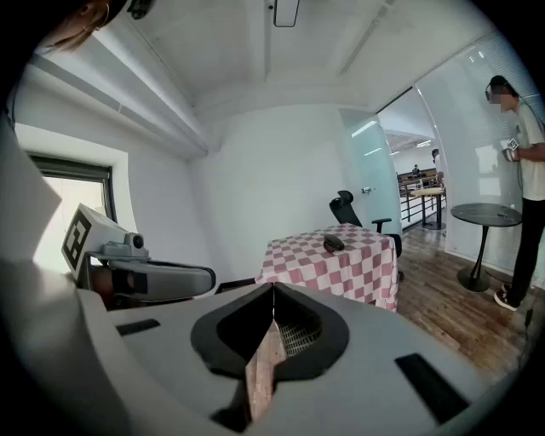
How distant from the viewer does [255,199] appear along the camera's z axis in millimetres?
1697

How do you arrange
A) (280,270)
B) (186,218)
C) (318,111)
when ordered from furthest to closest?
(318,111), (186,218), (280,270)

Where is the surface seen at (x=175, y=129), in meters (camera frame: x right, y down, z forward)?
(-0.941, -0.850, 0.910)

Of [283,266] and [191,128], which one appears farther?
[191,128]

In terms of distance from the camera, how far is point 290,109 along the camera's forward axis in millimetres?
1578

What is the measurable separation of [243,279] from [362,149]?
2731mm

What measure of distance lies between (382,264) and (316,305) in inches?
34.44

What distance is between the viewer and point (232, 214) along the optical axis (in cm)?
170.0

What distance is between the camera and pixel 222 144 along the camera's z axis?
62.58 inches

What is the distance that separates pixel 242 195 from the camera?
1682 millimetres

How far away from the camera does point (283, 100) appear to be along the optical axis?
4.921 ft

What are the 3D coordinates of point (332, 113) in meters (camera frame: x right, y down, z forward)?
(0.928, -1.660, 1.600)

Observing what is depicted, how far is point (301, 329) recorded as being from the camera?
66mm

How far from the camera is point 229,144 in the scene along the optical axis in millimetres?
1596

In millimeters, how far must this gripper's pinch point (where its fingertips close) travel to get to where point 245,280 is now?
1958

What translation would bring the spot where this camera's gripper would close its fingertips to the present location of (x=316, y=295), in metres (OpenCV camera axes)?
(0.037, 0.001, -0.027)

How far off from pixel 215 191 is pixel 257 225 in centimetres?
74.3

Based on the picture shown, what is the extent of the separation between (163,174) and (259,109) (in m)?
1.566

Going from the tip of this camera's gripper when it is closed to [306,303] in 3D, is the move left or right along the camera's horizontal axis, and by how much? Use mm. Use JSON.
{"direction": "right", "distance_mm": 27}

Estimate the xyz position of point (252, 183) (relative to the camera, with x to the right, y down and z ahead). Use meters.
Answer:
(-0.286, -0.466, 1.672)

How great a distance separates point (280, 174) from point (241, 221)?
827mm

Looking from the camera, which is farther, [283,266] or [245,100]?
[245,100]

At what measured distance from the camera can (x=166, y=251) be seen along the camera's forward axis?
975 mm

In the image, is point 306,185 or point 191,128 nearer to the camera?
point 191,128

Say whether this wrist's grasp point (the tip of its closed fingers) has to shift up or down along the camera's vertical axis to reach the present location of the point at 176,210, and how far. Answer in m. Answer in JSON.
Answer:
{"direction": "up", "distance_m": 0.138}

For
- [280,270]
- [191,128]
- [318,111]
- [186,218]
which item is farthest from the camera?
[318,111]

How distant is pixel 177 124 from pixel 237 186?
99.2 cm
